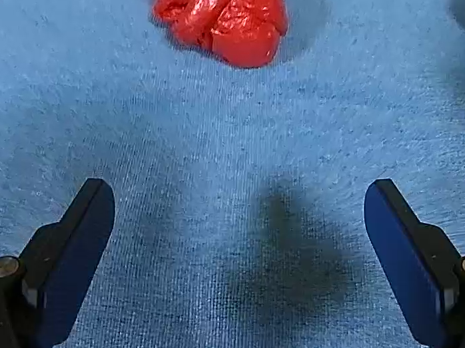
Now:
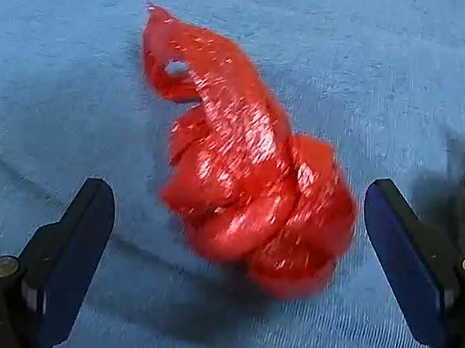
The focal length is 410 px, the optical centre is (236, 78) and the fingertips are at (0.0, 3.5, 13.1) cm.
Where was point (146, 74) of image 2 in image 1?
out of view
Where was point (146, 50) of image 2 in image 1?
out of view
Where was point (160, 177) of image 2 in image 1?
[152, 6]
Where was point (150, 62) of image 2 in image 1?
out of view
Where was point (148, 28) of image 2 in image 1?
out of view
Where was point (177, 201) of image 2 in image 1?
[163, 9]
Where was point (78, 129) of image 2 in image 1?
[93, 3]
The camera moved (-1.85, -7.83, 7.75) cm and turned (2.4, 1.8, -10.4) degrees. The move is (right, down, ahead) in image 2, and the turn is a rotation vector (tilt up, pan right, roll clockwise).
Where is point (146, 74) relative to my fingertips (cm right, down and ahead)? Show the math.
Match in image 1: out of view, so can't triangulate
Depth by eye ≈ 19.4 cm
Right of the camera = (x - centre x) × depth / focal length = (146 - 236) × 19.4 / 410 = -4.3 cm
Down from the camera = (y - centre y) × depth / focal length = (74 - 78) × 19.4 / 410 = -0.2 cm
From the fingertips = (right, down, depth) - fingertips = (-4.3, -0.2, 19.4) - (0.0, 3.5, 13.1) = (-4.3, -3.7, 6.3) cm
Between the fingers? no
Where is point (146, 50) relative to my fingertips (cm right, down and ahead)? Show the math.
Match in image 1: out of view, so can't triangulate
Depth by eye ≈ 18.4 cm
Right of the camera = (x - centre x) × depth / focal length = (146 - 236) × 18.4 / 410 = -4.0 cm
Down from the camera = (y - centre y) × depth / focal length = (50 - 78) × 18.4 / 410 = -1.3 cm
From the fingertips = (right, down, depth) - fingertips = (-4.0, -1.3, 18.4) - (0.0, 3.5, 13.1) = (-4.0, -4.8, 5.3) cm
Between the fingers? no
